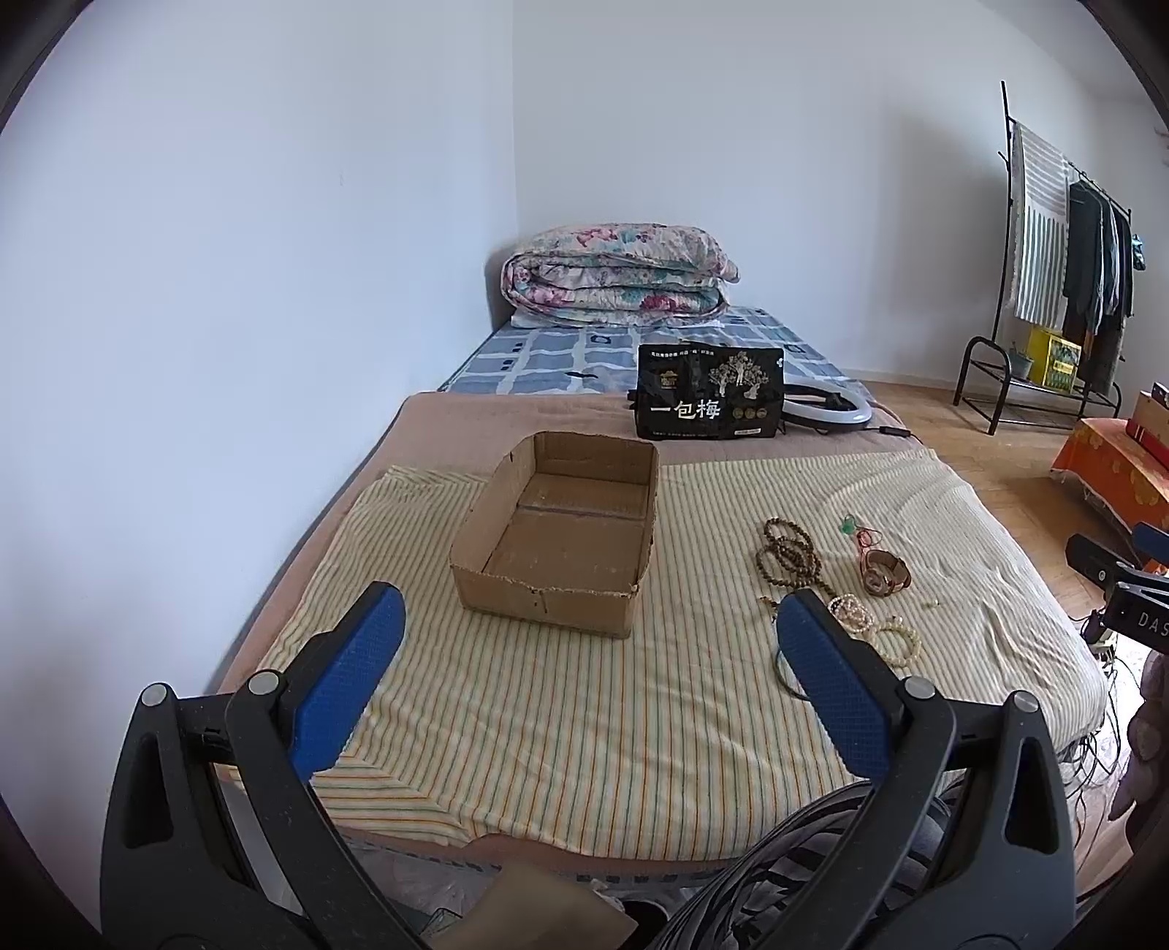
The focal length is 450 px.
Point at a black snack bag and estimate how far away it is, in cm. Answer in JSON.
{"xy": [695, 390], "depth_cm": 67.3}
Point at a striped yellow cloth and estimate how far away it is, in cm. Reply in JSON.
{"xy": [663, 743], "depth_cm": 28.8}
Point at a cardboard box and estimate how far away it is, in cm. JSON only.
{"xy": [554, 542], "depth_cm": 48.6}
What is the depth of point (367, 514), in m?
0.525
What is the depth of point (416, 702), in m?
0.315
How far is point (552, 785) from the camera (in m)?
0.260
